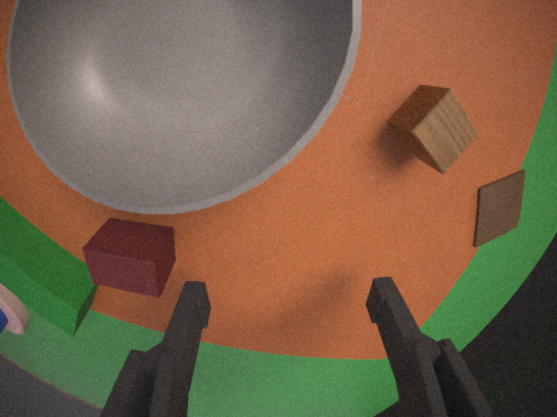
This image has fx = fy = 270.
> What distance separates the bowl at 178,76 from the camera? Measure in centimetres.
Somewhere near 11.0 cm.
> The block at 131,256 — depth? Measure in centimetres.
12.1 cm or so.
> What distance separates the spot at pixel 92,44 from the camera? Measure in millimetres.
The camera is 93 mm from the spot at pixel 92,44.
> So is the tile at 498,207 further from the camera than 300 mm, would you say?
nope
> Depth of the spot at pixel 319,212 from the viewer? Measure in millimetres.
152 mm, roughly.
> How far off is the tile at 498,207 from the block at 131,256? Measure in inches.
Estimated: 9.5 in.
